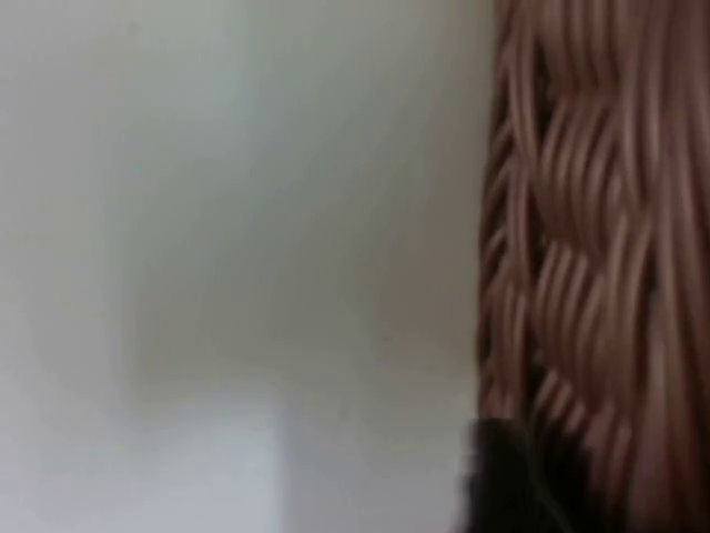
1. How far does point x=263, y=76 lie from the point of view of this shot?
approximately 11.4 centimeters
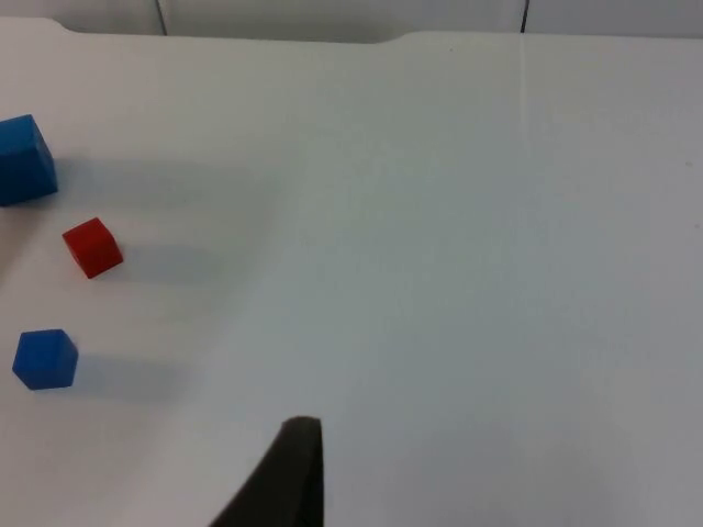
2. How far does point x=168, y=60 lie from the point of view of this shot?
approximately 70.9 centimeters
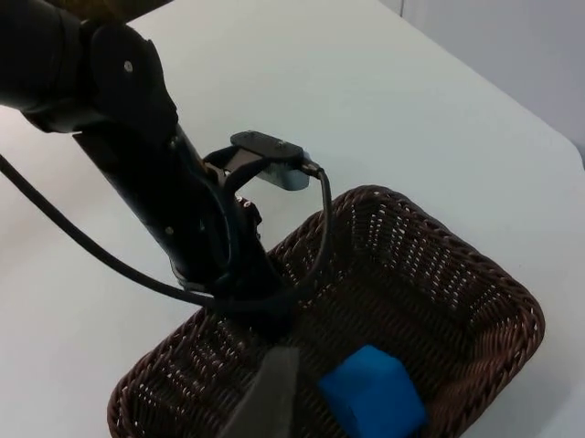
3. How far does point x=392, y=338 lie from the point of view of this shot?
approximately 47.4 centimeters
